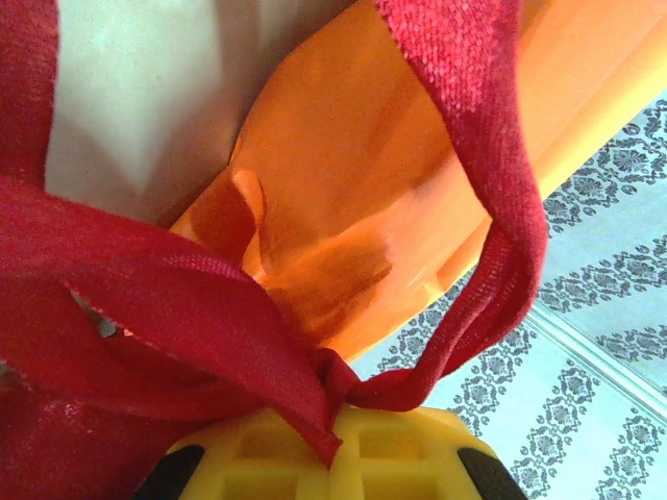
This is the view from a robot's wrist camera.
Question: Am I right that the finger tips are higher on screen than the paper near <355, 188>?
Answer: No.

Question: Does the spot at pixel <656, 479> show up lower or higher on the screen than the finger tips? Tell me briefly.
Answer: The spot at pixel <656, 479> is lower in the photo.

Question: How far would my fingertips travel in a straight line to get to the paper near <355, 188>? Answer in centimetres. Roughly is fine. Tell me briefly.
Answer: The distance separating the paper near <355, 188> from the fingertips is 5 cm.

